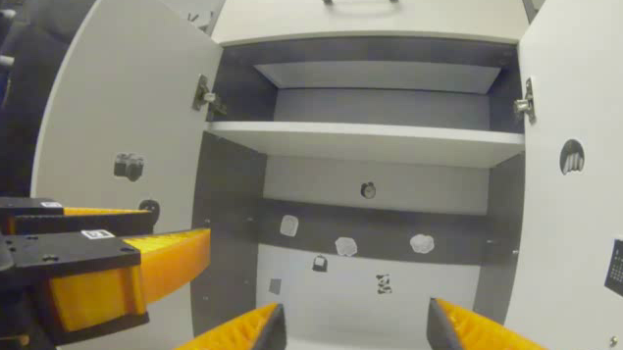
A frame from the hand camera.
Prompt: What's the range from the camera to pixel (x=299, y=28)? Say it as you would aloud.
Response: Thirty-seven centimetres.

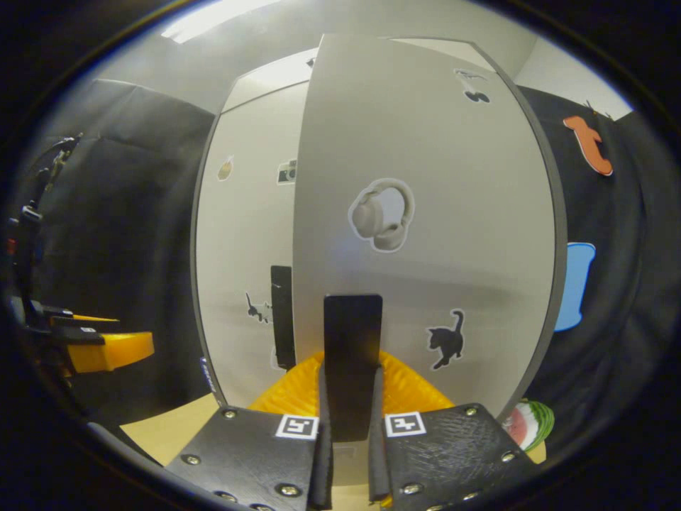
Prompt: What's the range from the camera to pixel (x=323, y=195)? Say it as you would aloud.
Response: Fourteen centimetres.

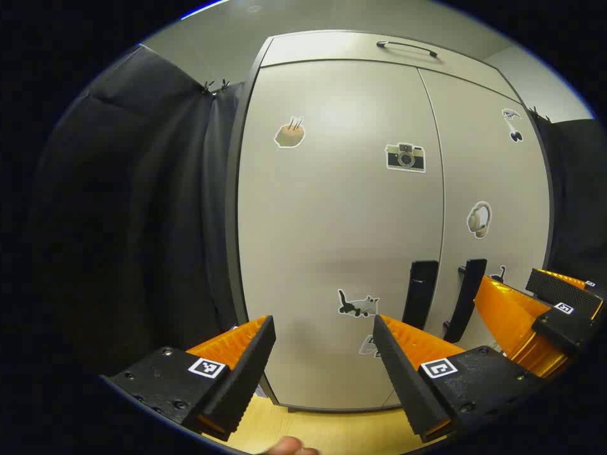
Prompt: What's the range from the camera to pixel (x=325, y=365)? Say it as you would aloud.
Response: Twenty-five centimetres.

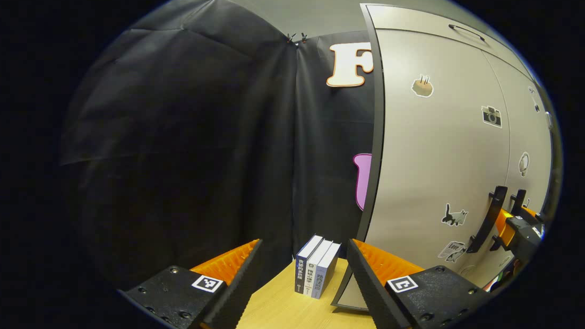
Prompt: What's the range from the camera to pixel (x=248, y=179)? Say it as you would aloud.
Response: Sixty-four centimetres.

